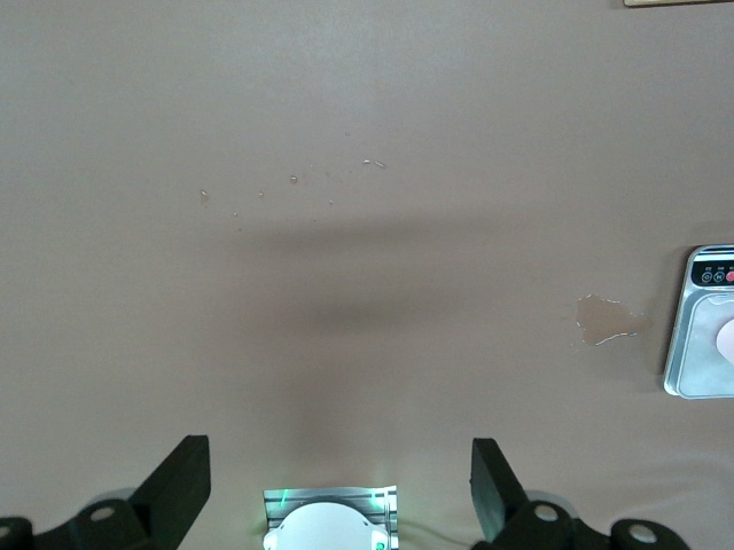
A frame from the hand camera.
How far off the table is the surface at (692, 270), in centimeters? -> 2.0
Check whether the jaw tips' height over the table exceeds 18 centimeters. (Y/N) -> Y
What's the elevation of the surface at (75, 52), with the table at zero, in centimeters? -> 0.0
